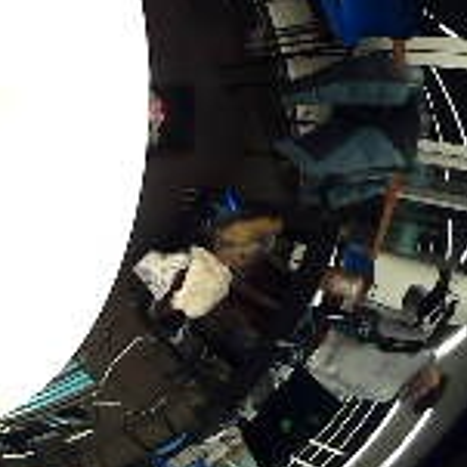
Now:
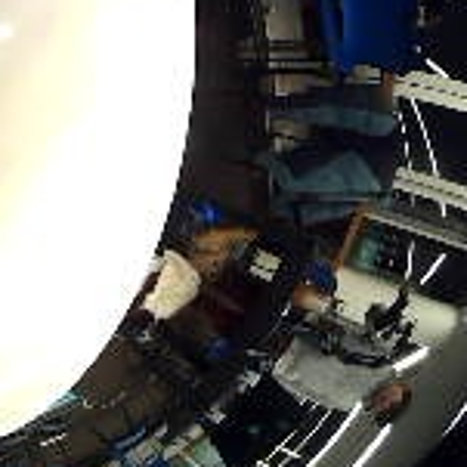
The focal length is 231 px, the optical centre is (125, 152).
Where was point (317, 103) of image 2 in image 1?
[326, 81]
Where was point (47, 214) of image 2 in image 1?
[30, 174]
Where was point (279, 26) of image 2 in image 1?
[286, 11]
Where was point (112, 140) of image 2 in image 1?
[76, 116]
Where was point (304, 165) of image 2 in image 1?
[325, 146]
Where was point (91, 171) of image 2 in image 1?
[61, 140]
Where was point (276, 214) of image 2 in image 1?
[305, 203]
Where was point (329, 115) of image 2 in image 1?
[341, 92]
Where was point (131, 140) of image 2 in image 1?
[93, 115]
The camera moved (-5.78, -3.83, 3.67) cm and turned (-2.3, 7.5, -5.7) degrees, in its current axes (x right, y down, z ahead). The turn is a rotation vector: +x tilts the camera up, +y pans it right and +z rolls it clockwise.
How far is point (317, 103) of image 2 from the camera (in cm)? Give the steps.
In image 1: (326, 81)
Lens distortion: too large to triangulate
Depth by eye ≈ 83.4 cm
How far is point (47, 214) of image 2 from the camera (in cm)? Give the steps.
In image 1: (30, 174)
Lens distortion: small
Without the rotation = (30, 174) rotated by (2.3, -7.5, 5.7) degrees = (-9, 154)
Disparity in y = 154 - 214 = -60 px
Pixels from centre = 154 - 152 = 2 px
Depth = (focal length * move down - pixels from centre * move ahead) / disparity = (231 * (-3.83) - 2 * 3.67) / (-60) = (-884.73 - 7.34) / (-60) = -892.07 / (-60) = 14.9 cm
